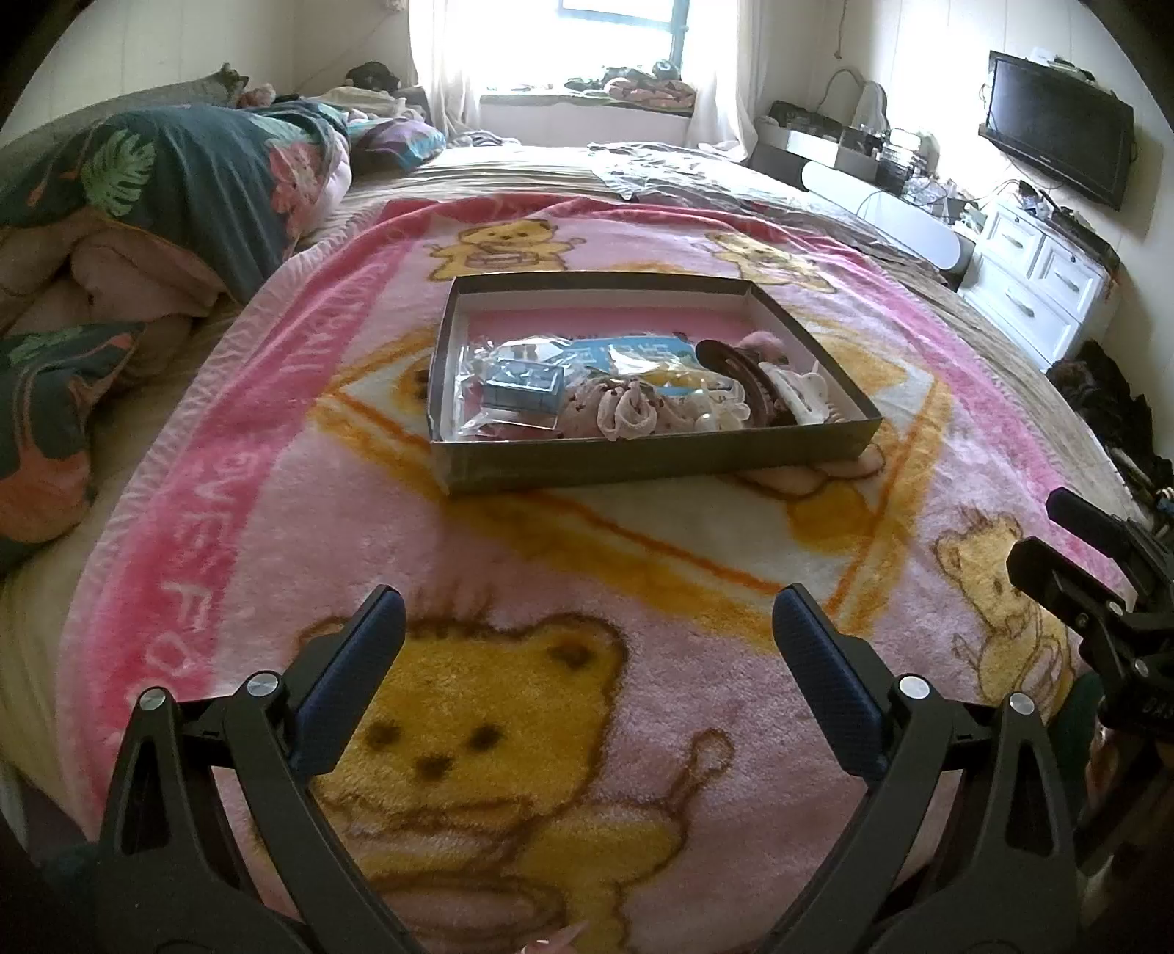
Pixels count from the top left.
The true length of the small blue box at pixel (515,385), not its pixel size, is 4.4 cm.
Measured point to point, the shallow grey cardboard box at pixel (467,465) and the small blue box at pixel (515,385) are 5.0 cm apart.
